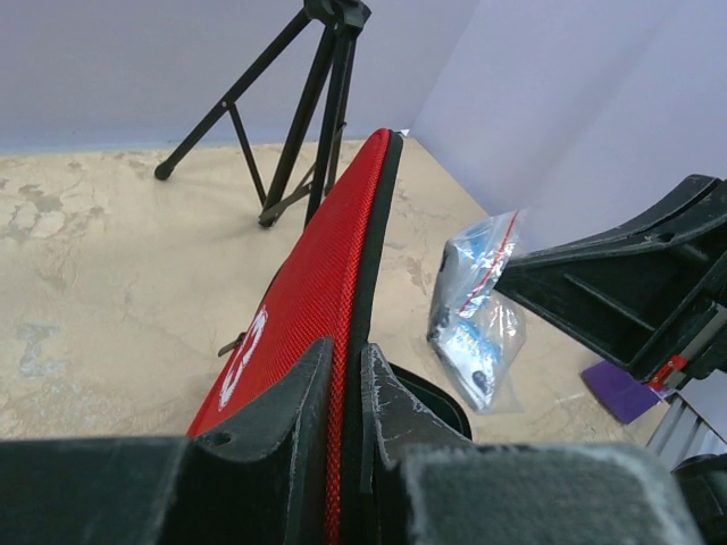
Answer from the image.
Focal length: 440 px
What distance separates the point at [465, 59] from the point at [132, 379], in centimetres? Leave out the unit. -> 81.1
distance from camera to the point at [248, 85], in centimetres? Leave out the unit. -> 46.4
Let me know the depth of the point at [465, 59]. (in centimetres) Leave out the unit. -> 87.0
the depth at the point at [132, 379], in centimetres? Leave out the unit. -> 39.9
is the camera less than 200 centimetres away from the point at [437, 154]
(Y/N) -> Y
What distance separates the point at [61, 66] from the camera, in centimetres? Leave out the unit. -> 49.7
